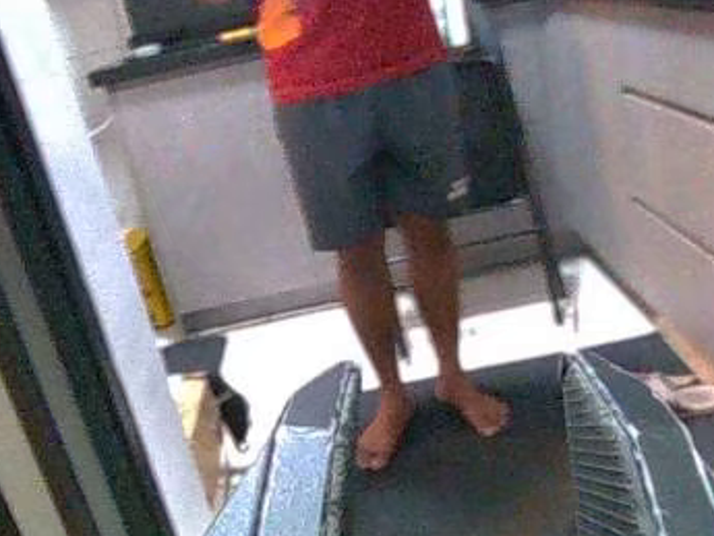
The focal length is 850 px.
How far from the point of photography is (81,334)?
0.988m

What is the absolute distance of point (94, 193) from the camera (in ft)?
3.633

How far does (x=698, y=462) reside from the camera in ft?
0.264

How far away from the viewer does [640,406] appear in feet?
0.288

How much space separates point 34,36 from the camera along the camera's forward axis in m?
1.015

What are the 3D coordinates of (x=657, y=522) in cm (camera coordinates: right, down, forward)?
(2.7, 2.3, 7.6)

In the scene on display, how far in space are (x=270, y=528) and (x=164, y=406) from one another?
116.2 centimetres

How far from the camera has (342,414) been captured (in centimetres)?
9.7

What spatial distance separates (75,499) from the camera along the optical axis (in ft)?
3.138

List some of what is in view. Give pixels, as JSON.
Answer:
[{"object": "person", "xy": [348, 50]}]

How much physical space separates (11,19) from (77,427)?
18.71 inches

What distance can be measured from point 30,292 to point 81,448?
0.193m

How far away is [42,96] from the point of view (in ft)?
3.284

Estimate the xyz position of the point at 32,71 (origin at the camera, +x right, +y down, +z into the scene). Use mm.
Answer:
(-376, -227, 982)
